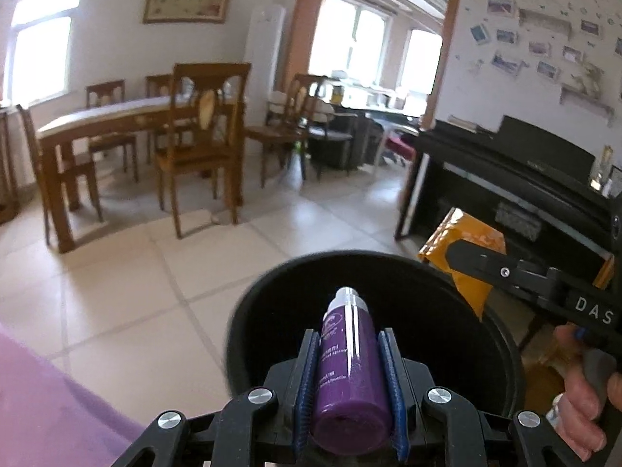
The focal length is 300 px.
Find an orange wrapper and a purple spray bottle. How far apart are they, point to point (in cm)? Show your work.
Orange wrapper: pixel (444, 237), depth ≈ 18.2 cm
Purple spray bottle: pixel (348, 376), depth ≈ 9.0 cm
Difference in the image plane ≈ 8.3 cm
Depth difference = 18.2 - 9.0 = 9.2 cm
Distance = √(difference in the image plane² + depth difference²) = √(8.3² + 9.2²) = 12.4 cm
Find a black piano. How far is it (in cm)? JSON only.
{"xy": [511, 172], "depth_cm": 120.4}
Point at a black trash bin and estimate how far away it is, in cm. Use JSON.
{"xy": [266, 304], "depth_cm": 27.0}
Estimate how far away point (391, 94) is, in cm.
347.3
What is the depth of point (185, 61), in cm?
215.5
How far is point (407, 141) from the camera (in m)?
2.397
